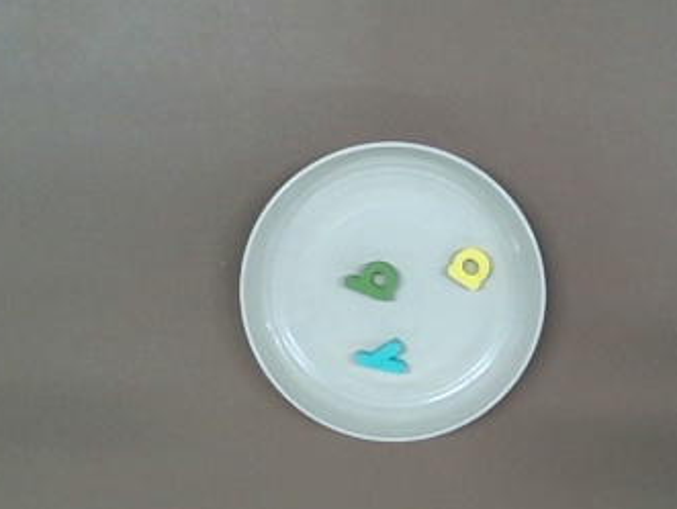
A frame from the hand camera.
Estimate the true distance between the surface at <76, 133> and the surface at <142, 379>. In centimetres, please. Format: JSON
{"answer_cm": 17.3}
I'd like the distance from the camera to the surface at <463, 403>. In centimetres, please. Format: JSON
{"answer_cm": 52.7}
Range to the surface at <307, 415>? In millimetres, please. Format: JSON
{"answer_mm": 560}
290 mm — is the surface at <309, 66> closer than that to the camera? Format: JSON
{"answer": false}
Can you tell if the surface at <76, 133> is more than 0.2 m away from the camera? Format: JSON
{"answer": true}
